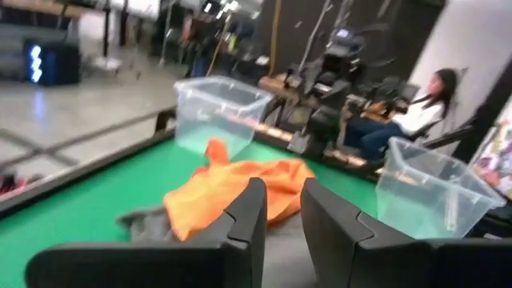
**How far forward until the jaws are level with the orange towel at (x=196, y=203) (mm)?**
144 millimeters.

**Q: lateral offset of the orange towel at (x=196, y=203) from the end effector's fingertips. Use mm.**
Left by 77 millimeters.

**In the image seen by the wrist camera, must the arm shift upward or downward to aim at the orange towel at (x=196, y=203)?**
Down.

